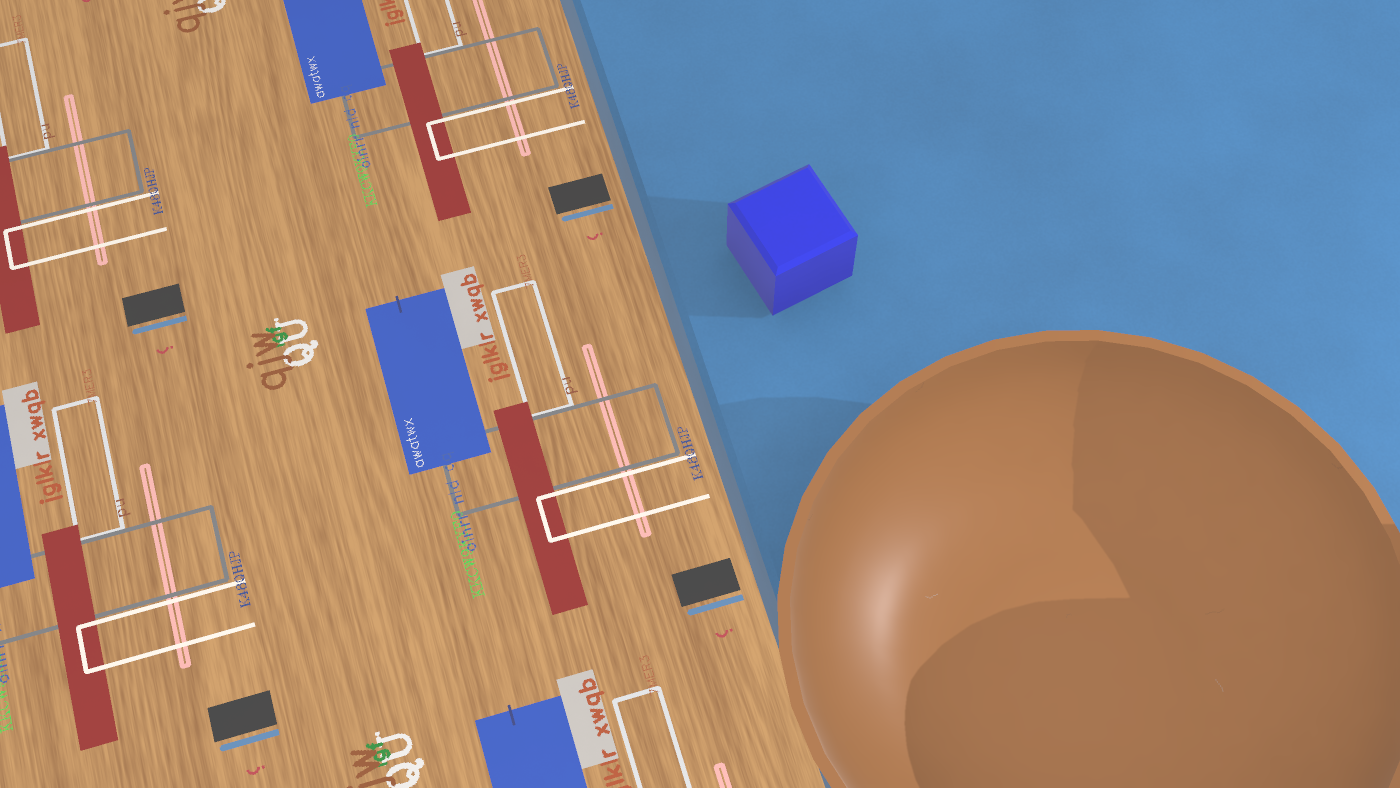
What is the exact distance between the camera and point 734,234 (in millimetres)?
550

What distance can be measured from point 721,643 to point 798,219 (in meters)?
0.706

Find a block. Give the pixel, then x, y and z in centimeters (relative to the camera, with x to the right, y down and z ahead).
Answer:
(791, 239), at (2.4, -4.1, 53.6)

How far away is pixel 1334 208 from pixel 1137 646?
0.147 metres

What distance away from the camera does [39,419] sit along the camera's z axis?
1.279m

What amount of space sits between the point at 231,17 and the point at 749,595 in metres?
0.555

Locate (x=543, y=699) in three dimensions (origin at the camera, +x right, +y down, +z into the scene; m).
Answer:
(-0.093, 0.181, 1.202)

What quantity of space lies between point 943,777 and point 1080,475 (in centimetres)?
8.8

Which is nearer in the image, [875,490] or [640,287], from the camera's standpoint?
[875,490]

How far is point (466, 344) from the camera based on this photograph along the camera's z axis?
4.271 feet

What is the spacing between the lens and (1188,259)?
562 mm

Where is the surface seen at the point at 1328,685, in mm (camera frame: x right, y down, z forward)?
(154, 71, 494)

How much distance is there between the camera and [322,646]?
47.84 inches

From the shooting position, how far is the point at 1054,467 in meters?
0.525

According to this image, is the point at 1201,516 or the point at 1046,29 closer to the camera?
the point at 1201,516

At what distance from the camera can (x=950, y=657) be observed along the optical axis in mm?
509

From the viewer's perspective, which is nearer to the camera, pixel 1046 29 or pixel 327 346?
pixel 1046 29

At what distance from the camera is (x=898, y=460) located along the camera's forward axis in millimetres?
513
